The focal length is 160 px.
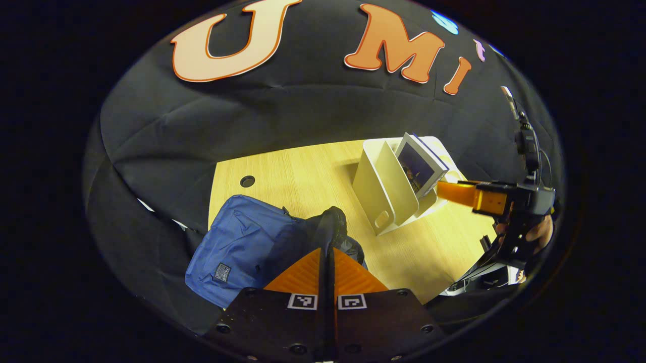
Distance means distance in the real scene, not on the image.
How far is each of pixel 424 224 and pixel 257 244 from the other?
54.3 cm

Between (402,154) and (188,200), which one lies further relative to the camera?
(188,200)

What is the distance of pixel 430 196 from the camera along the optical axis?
413 millimetres

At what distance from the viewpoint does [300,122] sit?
51.9cm

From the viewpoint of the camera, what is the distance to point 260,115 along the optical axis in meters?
0.433

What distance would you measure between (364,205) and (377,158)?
18.5 cm

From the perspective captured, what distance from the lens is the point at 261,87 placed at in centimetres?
33.8

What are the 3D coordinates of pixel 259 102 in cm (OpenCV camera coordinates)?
(-18.1, -27.6, 38.3)

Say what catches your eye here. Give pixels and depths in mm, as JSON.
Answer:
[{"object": "bench", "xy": [303, 176], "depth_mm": 585}, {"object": "schoolbag", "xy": [247, 242], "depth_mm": 323}]

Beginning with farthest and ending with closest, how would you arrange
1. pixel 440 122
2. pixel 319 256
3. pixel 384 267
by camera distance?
pixel 440 122 → pixel 384 267 → pixel 319 256

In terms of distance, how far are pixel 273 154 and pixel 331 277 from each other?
62.6cm

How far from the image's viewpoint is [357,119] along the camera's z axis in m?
0.578

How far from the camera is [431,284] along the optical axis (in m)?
0.343

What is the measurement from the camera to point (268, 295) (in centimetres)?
6.3

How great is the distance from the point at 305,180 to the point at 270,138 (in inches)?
8.78

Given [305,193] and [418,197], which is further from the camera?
[305,193]

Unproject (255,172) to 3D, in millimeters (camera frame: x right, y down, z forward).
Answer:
(-257, -61, 583)

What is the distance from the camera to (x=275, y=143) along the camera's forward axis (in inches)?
23.34
